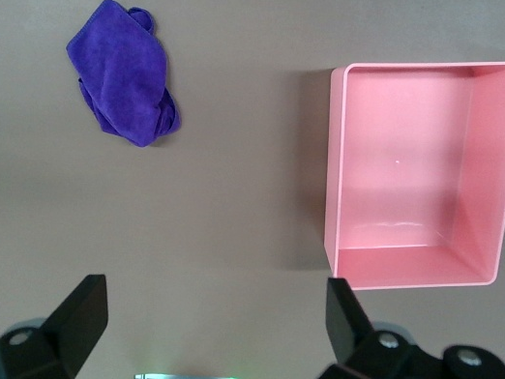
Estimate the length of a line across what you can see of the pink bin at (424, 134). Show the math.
Actual size ≈ 33.3 cm
Edges: (422, 286), (431, 64)
Size in the image = √((431 − 422)² + (286 − 64)²) = 222 px
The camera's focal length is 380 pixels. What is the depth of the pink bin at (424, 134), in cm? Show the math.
Depth = focal length × actual size / size in the image = 380 × 33.3 / 222 = 57.0 cm
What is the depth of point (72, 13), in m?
0.532
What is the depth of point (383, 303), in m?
0.663
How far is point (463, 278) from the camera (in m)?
0.555
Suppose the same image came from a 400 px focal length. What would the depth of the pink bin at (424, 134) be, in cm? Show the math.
Depth = focal length × actual size / size in the image = 400 × 33.3 / 222 = 60.0 cm
